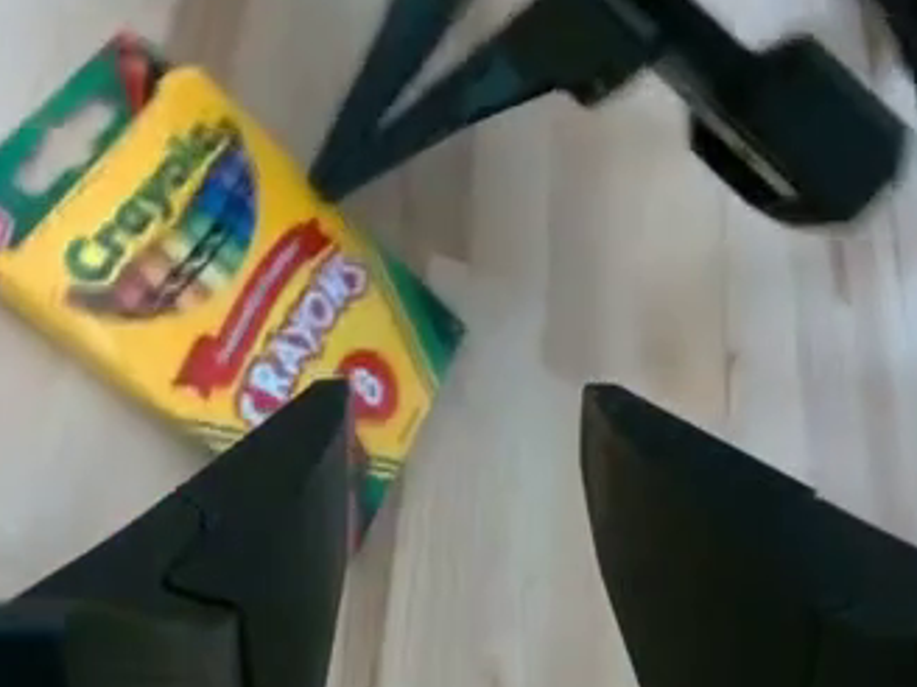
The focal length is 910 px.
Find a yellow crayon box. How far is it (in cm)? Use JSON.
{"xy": [183, 263], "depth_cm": 19.8}
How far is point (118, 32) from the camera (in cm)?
21.8
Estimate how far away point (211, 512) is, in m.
0.07
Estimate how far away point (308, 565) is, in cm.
7.9
